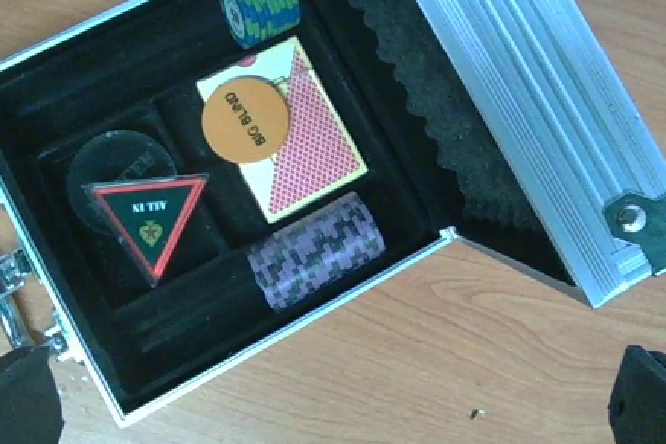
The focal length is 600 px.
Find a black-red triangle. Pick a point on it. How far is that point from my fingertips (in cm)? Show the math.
Where the fingertips would meet: pixel (336, 380), depth ≈ 9.5 cm
Black-red triangle: pixel (148, 211), depth ≈ 33.5 cm
Forward = object depth - fingertip depth = 33.5 - 9.5 = 24.0 cm
Right of the fingertips ≈ -10.3 cm
Down from the fingertips ≈ -1.0 cm
Straight-line distance = sqrt(forward^2 + right^2 + down^2) = sqrt(24.0^2 + (-10.3)^2 + (-1.0)^2) = 26.1 cm
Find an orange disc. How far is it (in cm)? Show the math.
Pixel: (246, 115)
Opposite edges: (201, 120), (288, 120)
Span in the image = 288 - 201 = 87 px
Physical span ≈ 4.9 cm
Depth = focal length * physical span / span in the image = 600 * 4.9 / 87 = 33.8 cm
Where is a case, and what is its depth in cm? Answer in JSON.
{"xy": [503, 139], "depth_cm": 13.5}
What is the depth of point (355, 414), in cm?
35.3
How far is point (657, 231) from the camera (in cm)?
13.1
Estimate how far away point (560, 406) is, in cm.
36.7
